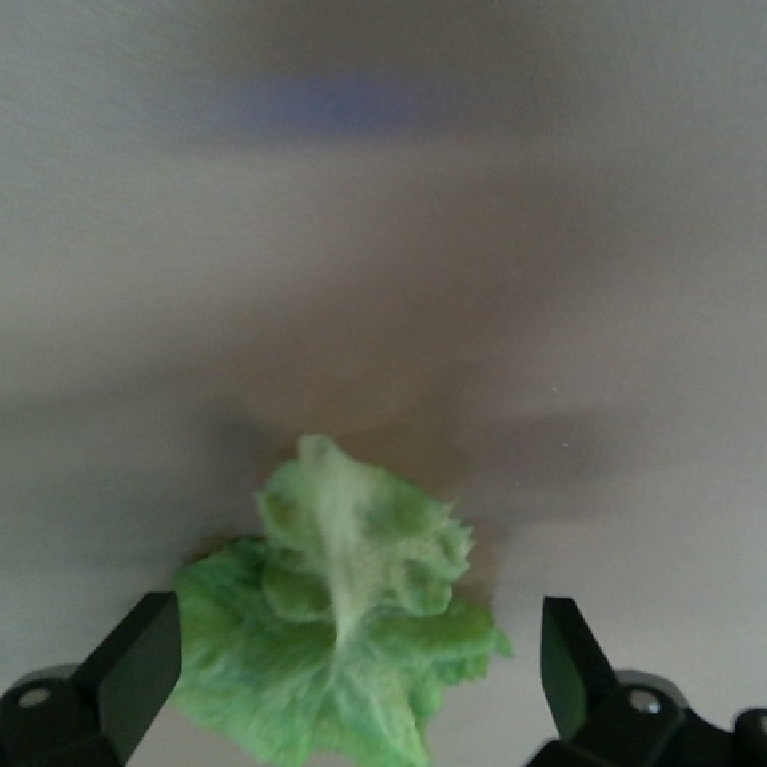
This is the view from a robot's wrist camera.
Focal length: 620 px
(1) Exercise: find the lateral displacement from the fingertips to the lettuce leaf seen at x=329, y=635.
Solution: 1.3 centimetres to the left
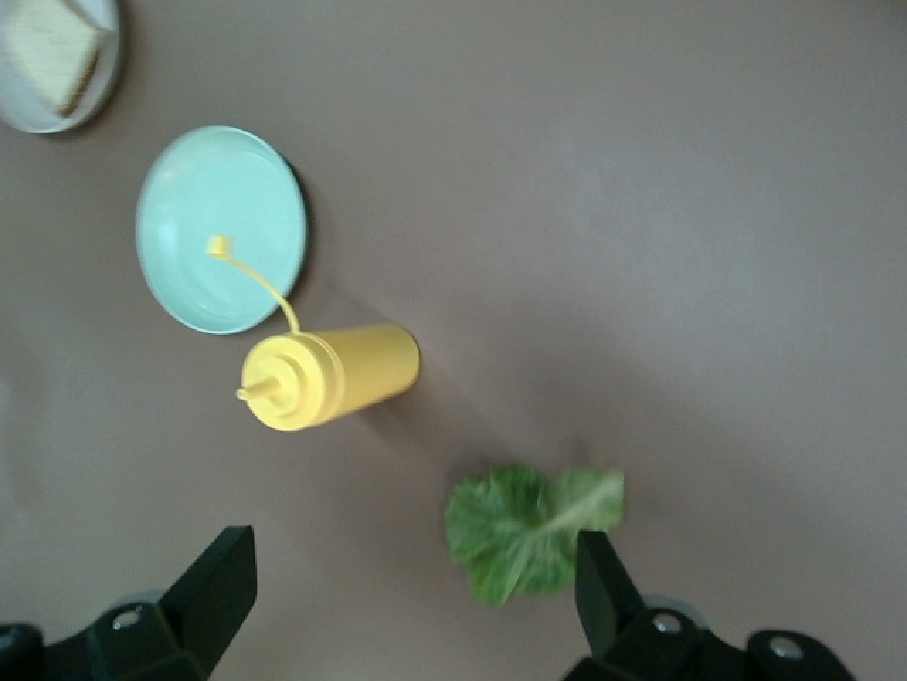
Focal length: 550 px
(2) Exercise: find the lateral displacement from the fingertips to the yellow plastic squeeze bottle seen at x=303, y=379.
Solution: 8.3 centimetres to the left
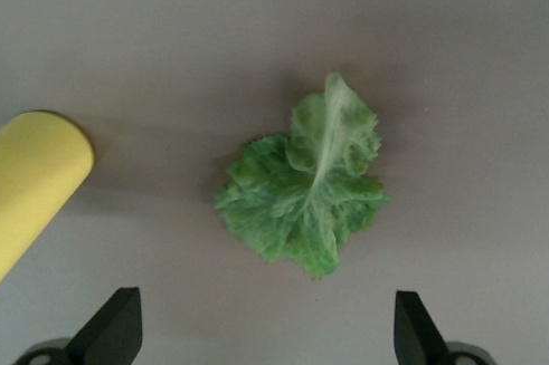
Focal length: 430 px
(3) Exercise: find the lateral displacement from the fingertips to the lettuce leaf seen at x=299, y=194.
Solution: 1.1 centimetres to the right
